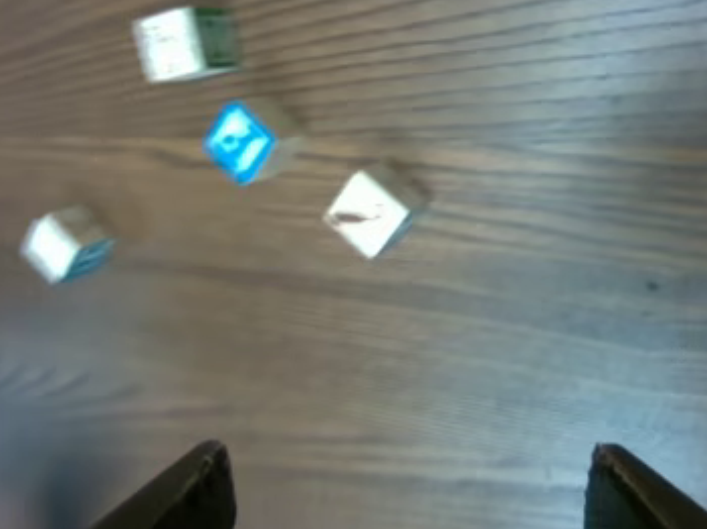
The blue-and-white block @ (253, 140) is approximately four centimetres in width.
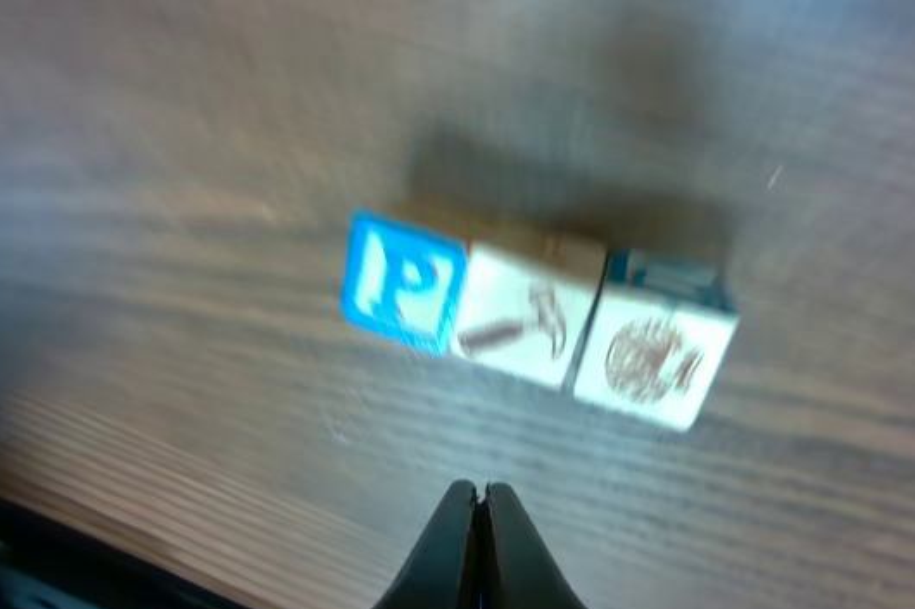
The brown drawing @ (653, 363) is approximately two centimetres in width.
